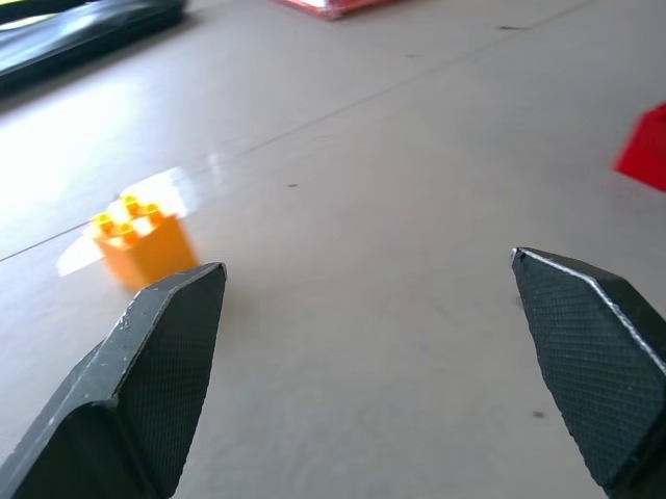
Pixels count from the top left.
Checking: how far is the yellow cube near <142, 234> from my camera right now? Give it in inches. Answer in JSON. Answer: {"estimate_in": 7.2}
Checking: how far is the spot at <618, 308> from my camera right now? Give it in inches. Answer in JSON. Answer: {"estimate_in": 2.6}
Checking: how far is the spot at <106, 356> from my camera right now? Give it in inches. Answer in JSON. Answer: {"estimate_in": 2.4}
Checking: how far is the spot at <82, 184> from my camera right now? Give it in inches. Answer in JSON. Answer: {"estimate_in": 11.4}
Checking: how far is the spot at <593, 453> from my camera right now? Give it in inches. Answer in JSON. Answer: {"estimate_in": 2.8}
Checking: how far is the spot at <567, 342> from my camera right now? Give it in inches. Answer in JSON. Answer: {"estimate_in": 3.1}
